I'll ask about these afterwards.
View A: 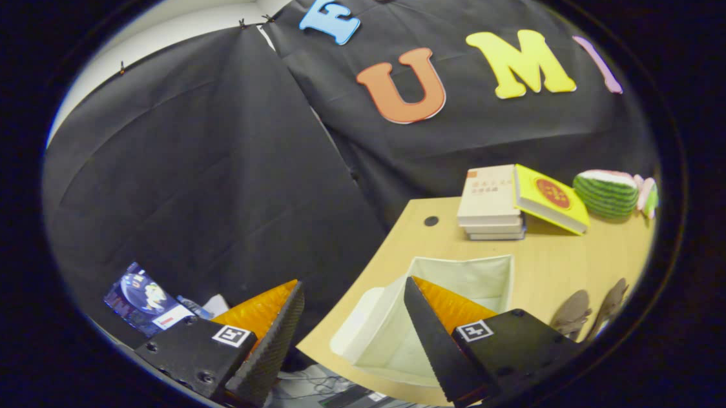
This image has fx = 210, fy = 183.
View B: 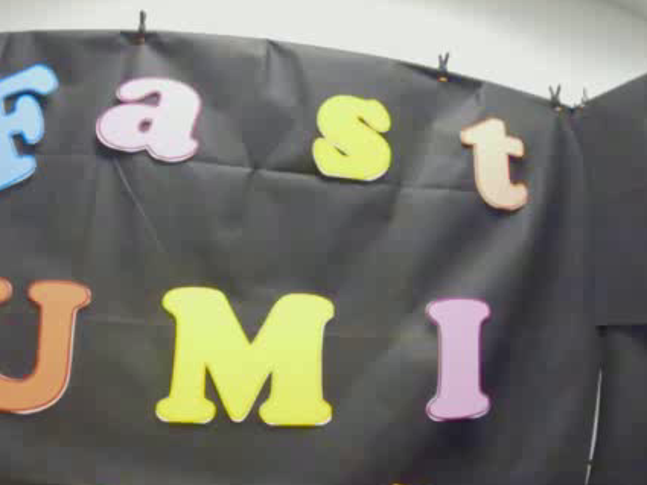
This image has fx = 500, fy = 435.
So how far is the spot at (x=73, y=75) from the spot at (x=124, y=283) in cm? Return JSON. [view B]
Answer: {"answer_cm": 62.9}
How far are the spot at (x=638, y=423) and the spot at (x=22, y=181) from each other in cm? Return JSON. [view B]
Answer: {"answer_cm": 155.8}
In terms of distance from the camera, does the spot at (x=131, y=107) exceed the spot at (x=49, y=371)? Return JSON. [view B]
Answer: {"answer": true}
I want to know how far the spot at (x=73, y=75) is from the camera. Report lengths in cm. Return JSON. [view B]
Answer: {"answer_cm": 106.2}
